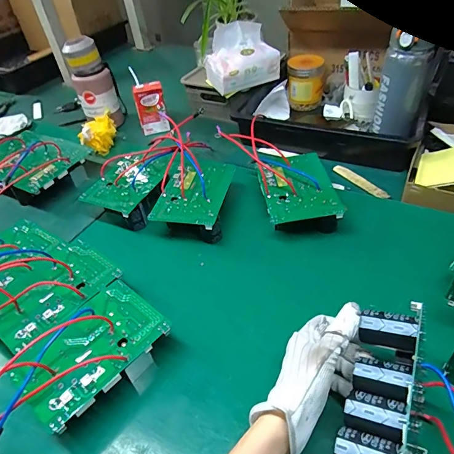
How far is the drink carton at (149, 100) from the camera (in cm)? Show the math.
Edges: (131, 67), (145, 135)
True span ~ 16.3 cm
Span in pixels = sqrt((145 - 131)**2 + (135 - 67)**2) = 69 px
Focal length ~ 370 px
Depth = focal length * true span / span in pixels = 370 * 16.3 / 69 = 87.4 cm
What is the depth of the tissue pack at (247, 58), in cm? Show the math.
Edges: (204, 60), (280, 60)
True span ~ 16.5 cm
Span in pixels = 280 - 204 = 76 px
Depth = focal length * true span / span in pixels = 370 * 16.5 / 76 = 80.3 cm
